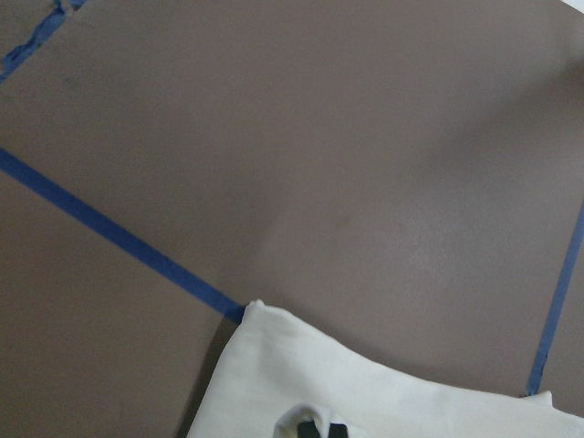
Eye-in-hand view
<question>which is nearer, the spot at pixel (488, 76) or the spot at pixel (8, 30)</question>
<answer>The spot at pixel (8, 30).</answer>
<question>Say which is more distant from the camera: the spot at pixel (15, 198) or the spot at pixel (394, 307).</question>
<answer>The spot at pixel (394, 307).</answer>
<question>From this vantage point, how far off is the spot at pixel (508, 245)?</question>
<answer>32.0cm.</answer>
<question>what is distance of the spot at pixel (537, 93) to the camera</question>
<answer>36.7cm.</answer>
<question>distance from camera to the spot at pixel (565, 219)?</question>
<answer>34.2cm.</answer>
